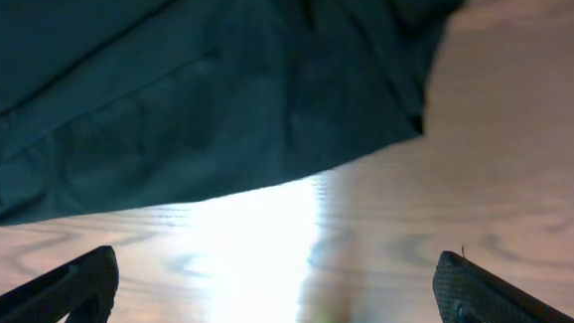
### Please tell me the depth of the spot at (159, 74) as seen from the camera. Use centimetres. Reply in plain English.
From where the picture was taken, the spot at (159, 74) is about 24.6 cm away.

### Hey, which is nearer the camera, the spot at (85, 212) or the spot at (48, 75)? Reply in plain English.
Between the spot at (85, 212) and the spot at (48, 75), the lens is nearest to the spot at (48, 75).

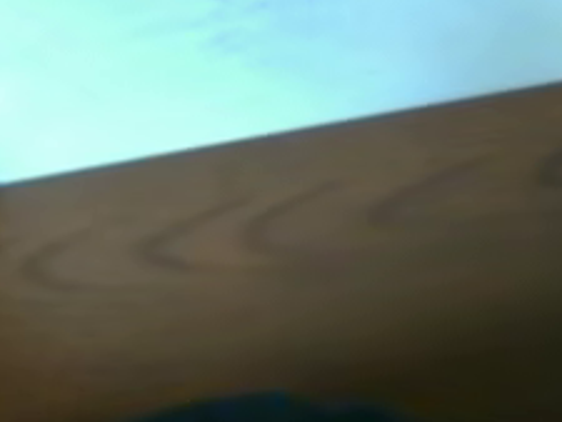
### Please tell me the depth of the spot at (440, 48) as seen from the camera. Use centimetres. Reply in plain English.
From where the picture was taken, the spot at (440, 48) is about 63.3 cm away.

### Hey, which is nearer the camera, the spot at (143, 198) or the spot at (430, 415)? Reply in plain English.
Between the spot at (143, 198) and the spot at (430, 415), the lens is nearest to the spot at (430, 415).

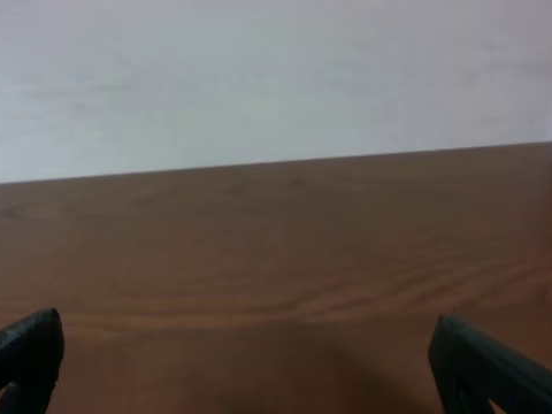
### Please tell me the depth of the spot at (293, 253) as seen from the camera. Use centimetres. Reply in plain English.
From where the picture was taken, the spot at (293, 253) is about 41.1 cm away.

### Hey, which is nearer the camera, the spot at (408, 373) or the spot at (404, 170)? Reply in plain English.
Between the spot at (408, 373) and the spot at (404, 170), the lens is nearest to the spot at (408, 373).

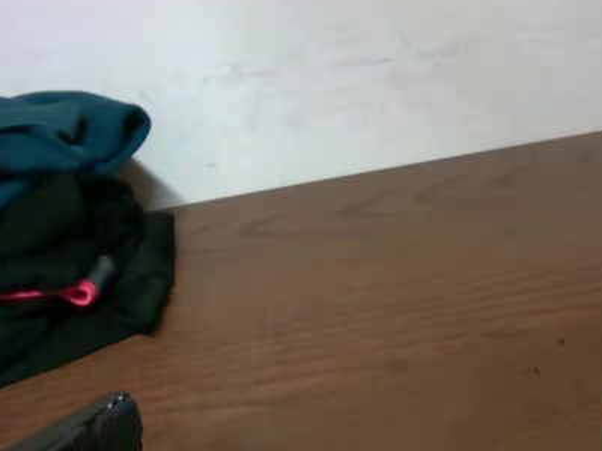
### Please tell me the depth of the spot at (18, 2) as seen from the camera. Use centimetres. Reply in plain English.
From where the picture was taken, the spot at (18, 2) is about 50.3 cm away.

### Hey, which is nearer the camera, the spot at (465, 370) or the spot at (173, 220)? Reply in plain English.
Between the spot at (465, 370) and the spot at (173, 220), the lens is nearest to the spot at (465, 370).

